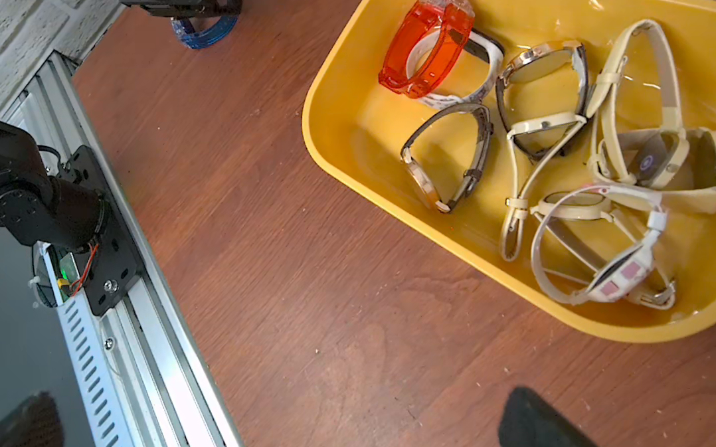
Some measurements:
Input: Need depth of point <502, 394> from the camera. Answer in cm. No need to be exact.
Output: around 29cm
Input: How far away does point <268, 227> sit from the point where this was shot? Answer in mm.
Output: around 377mm
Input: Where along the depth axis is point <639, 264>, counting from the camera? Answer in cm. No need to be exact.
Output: around 24cm
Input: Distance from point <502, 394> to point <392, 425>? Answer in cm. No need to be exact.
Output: around 7cm
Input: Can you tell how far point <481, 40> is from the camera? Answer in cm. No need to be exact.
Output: around 33cm
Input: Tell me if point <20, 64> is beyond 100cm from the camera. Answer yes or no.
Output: no
